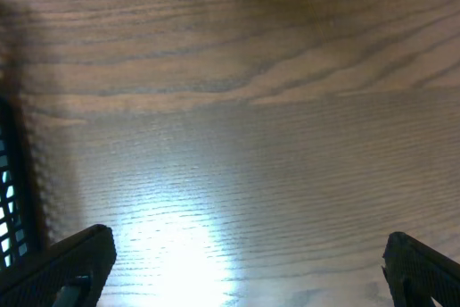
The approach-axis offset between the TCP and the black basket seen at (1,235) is 95 millimetres.
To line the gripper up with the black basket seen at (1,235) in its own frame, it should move 186 millimetres to the left and 80 millimetres down.
